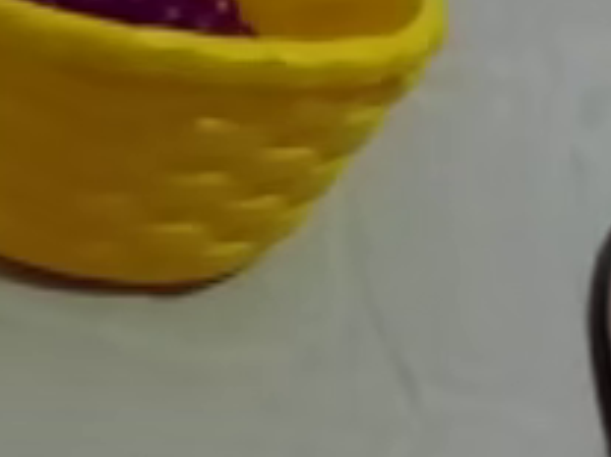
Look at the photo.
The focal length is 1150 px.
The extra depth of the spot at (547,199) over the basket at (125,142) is 6.6 inches.
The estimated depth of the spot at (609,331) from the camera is 16.5 inches.
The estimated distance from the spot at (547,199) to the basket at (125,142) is 9.0 inches.
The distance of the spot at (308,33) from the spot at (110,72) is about 6.4 inches.
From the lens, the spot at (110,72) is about 11.6 inches away.
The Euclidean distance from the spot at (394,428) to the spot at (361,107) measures 4.2 inches.
